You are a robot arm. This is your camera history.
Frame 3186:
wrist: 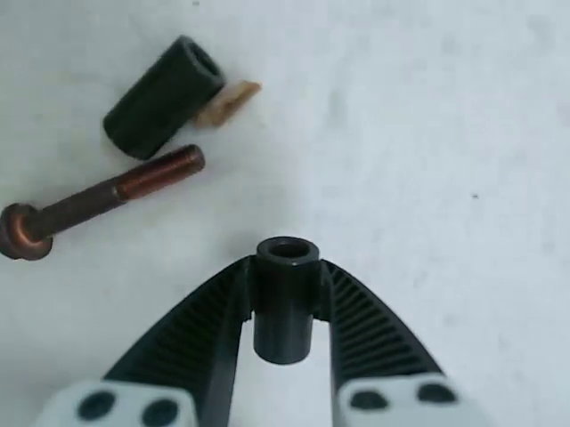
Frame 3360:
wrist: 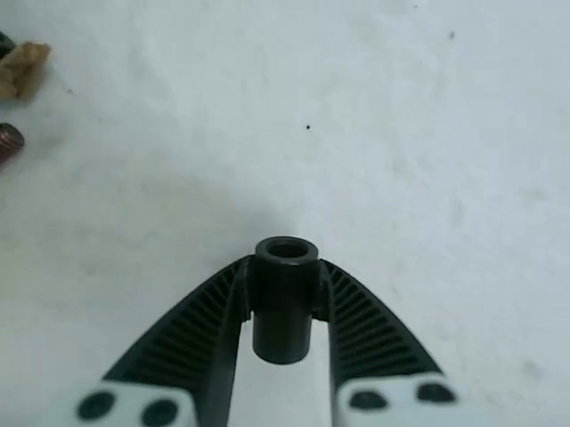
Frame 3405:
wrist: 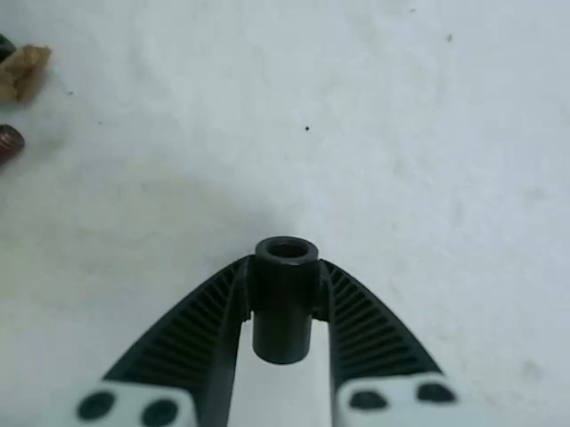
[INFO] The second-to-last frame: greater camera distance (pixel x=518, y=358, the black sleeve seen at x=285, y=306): pixel x=518, y=358
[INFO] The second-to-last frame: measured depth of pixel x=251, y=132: 13 cm
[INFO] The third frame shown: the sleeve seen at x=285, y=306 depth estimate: 12 cm
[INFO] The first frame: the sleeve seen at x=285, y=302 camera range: 12 cm
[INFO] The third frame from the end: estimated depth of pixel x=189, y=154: 12 cm
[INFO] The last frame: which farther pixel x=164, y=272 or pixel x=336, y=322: pixel x=164, y=272
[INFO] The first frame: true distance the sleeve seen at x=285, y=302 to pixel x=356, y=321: 3 cm
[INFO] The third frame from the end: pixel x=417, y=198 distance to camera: 13 cm
